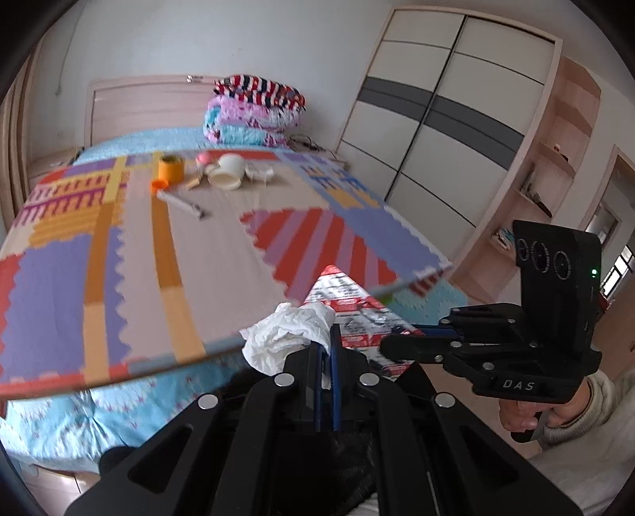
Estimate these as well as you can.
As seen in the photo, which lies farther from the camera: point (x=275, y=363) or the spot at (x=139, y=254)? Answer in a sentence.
Between point (x=275, y=363) and the spot at (x=139, y=254), the greater distance from the camera belongs to the spot at (x=139, y=254).
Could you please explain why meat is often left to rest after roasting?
Resting lets the juices settle back through the meat, so less runs out when it is carved.
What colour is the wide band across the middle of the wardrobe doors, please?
Dark grey
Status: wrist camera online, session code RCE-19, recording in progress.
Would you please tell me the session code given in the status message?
RCE-19
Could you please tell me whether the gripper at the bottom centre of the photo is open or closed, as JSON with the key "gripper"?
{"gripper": "closed"}
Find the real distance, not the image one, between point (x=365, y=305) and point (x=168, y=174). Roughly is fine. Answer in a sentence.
A string stretched from point (x=365, y=305) to point (x=168, y=174) would measure 36 cm.
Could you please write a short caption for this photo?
Grippers at work beside a bed with a bright patchwork cover.
